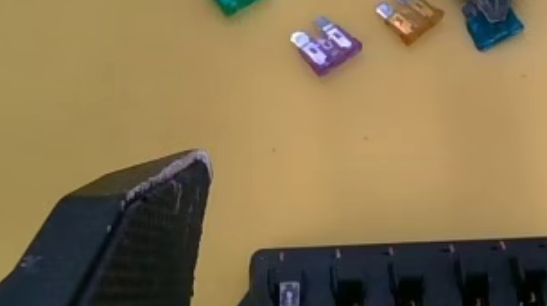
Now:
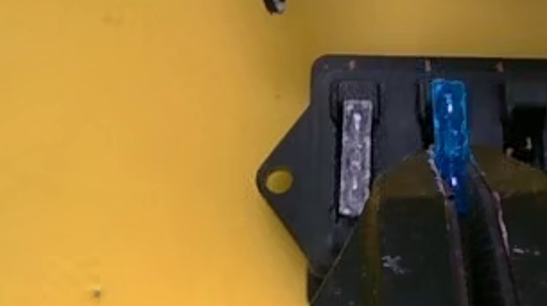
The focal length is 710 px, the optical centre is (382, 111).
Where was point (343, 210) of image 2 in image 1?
out of view
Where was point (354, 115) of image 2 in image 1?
[287, 293]
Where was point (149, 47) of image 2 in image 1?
hidden
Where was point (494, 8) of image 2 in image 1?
[385, 205]
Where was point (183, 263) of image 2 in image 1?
out of view
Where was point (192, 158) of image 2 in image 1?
out of view
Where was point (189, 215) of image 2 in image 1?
out of view
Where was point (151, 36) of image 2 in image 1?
hidden
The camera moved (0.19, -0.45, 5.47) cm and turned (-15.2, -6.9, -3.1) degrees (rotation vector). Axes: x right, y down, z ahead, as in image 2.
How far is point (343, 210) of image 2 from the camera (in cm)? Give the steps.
Match in image 1: out of view, so can't triangulate
Estimated depth ~ 12.0 cm
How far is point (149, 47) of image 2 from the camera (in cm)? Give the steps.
Match in image 1: hidden, so can't triangulate
Estimated depth ~ 15.2 cm
